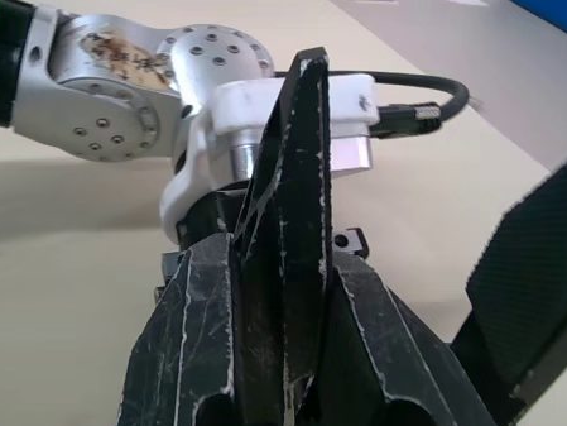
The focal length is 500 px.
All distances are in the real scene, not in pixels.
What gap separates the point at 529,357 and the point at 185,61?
17.4 cm

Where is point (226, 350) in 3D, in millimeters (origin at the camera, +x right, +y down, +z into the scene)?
(-7, 17, 61)

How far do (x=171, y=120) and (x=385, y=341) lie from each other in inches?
6.70

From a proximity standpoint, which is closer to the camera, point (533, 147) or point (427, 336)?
point (427, 336)

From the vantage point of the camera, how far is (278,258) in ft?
0.249

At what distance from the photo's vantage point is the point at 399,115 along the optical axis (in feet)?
0.516

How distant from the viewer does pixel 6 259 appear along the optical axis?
8.67 inches

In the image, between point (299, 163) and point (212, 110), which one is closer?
point (299, 163)

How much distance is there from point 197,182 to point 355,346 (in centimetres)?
11.8

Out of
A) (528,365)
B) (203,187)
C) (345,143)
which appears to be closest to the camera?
(528,365)

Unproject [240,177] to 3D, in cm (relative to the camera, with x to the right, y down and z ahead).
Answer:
(-1.3, -1.1, 15.6)

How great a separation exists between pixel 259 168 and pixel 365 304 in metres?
0.028

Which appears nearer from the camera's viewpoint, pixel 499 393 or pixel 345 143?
pixel 499 393

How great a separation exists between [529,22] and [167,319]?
628 millimetres

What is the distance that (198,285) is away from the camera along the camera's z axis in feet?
0.237

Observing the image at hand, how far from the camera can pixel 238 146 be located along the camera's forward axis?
0.504 feet

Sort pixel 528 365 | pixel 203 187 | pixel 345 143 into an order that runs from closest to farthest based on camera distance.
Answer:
pixel 528 365 < pixel 345 143 < pixel 203 187

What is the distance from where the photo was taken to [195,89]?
0.208m

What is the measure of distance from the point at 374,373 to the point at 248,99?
0.355ft

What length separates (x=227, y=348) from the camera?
62 millimetres

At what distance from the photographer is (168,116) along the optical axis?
8.38 inches

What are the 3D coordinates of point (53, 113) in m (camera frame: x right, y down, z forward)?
(-0.096, -0.042, 0.199)

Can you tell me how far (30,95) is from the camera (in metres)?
0.191
